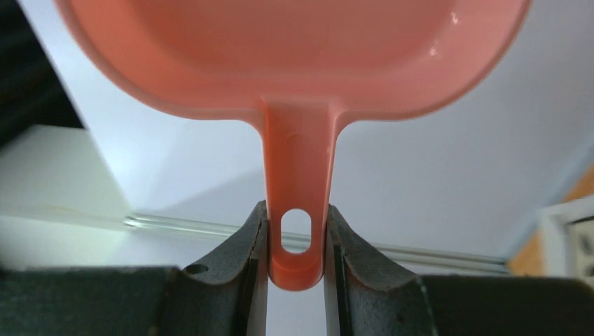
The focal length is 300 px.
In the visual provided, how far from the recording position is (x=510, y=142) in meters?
0.50

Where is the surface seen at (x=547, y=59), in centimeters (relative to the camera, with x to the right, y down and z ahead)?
(33.5, -15.3, 40.9)

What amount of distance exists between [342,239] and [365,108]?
0.143 ft

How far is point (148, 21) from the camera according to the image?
0.335 feet

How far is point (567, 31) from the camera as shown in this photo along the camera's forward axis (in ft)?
1.26

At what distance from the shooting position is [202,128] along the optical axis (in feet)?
1.87

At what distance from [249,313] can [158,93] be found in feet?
0.24

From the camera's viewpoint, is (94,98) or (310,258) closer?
(310,258)

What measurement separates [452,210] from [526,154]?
173 millimetres

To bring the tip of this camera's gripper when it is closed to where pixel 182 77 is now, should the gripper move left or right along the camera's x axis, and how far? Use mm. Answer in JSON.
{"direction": "left", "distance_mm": 41}

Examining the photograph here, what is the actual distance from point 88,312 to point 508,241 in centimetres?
79.6

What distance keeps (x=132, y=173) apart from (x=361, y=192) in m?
0.52

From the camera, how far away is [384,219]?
675 millimetres

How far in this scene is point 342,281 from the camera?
0.07 m

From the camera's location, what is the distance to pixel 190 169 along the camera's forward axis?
64.9cm

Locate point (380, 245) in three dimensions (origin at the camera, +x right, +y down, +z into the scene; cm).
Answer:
(18.9, 18.2, 73.8)

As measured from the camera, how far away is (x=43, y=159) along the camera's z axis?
1.03m

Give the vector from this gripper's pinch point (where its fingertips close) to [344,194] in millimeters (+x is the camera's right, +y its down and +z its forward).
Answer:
(90, 34, 496)

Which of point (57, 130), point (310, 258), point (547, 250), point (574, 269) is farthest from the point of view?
point (57, 130)

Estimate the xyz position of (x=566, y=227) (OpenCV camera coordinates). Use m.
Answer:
(0.424, 0.092, 0.482)

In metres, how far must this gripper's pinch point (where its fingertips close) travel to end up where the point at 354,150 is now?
0.43

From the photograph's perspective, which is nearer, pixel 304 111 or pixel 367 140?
pixel 304 111

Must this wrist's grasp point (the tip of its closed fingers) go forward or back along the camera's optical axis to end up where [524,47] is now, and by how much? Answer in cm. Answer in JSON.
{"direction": "forward", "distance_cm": 25.5}

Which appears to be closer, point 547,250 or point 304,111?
point 304,111

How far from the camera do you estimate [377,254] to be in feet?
0.28

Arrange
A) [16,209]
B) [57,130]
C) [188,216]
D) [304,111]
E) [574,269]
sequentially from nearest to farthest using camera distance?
[304,111], [574,269], [188,216], [16,209], [57,130]

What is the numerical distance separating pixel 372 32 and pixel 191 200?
686 mm
